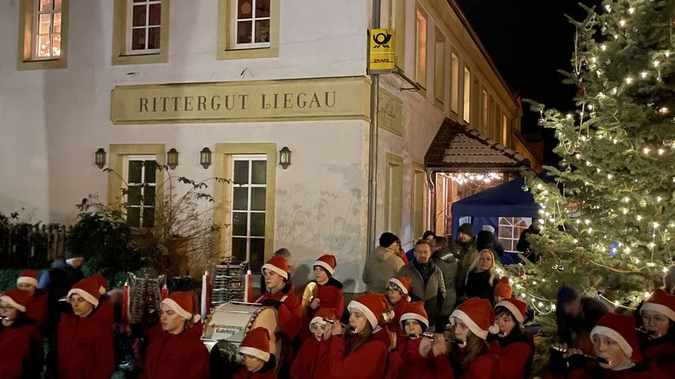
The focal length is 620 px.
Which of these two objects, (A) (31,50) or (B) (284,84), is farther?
(A) (31,50)

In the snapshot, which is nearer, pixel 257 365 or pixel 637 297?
pixel 257 365

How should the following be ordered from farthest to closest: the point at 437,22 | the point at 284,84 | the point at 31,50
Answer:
the point at 437,22 → the point at 31,50 → the point at 284,84

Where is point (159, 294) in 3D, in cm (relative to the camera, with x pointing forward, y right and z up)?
(740, -212, -125)

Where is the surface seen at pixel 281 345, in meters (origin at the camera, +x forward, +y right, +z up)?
(6.15, -0.55, -1.55)

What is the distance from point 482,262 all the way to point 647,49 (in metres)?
3.17

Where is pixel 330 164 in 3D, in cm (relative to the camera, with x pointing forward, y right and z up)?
(1112, -12, 45)

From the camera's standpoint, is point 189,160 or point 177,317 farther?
point 189,160

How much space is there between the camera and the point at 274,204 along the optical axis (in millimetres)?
11439

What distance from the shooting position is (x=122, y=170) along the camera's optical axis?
1254 centimetres

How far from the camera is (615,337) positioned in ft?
13.4

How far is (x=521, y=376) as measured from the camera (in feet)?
15.8

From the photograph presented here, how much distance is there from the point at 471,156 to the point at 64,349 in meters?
11.5

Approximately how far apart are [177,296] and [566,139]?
4.84 metres

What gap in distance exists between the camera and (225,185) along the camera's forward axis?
1183 cm

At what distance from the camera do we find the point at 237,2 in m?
11.9

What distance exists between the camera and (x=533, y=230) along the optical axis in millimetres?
11088

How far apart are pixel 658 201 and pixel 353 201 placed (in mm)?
5387

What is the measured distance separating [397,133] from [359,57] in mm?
2577

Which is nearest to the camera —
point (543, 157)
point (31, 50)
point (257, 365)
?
point (257, 365)

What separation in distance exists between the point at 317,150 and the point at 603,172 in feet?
18.1

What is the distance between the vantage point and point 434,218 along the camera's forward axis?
55.5ft

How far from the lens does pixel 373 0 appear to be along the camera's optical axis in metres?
11.0
